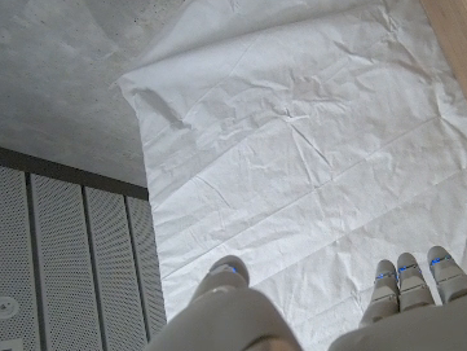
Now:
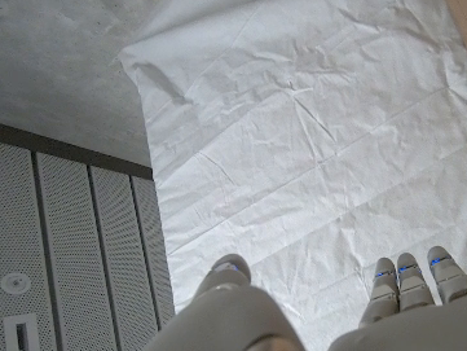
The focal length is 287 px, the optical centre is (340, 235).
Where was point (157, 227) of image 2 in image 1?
[152, 249]
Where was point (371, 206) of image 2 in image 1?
[367, 230]
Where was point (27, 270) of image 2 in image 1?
[16, 294]
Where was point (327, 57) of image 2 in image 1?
[323, 86]
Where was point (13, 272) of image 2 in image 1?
[1, 296]
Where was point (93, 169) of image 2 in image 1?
[88, 189]
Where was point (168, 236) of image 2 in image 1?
[163, 259]
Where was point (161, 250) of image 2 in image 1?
[155, 274]
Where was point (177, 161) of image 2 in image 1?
[174, 184]
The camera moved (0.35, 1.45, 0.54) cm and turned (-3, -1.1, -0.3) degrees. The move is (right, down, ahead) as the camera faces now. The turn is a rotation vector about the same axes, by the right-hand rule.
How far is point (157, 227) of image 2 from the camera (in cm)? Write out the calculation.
Same point in image 1: (152, 249)
Lens distortion: small
Without the rotation = (152, 249) rotated by (3, 1.1, 0.3) degrees = (160, 233)
Shift in y = 233 - 227 = 6 px, too small to triangulate
Depth by eye: about 157.5 cm
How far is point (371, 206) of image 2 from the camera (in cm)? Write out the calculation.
Same point in image 1: (367, 230)
Lens distortion: small
Without the rotation = (367, 230) rotated by (3, 1.1, 0.3) degrees = (373, 215)
Shift in y = 215 - 206 = 9 px, too small to triangulate
Depth by eye: about 58.4 cm
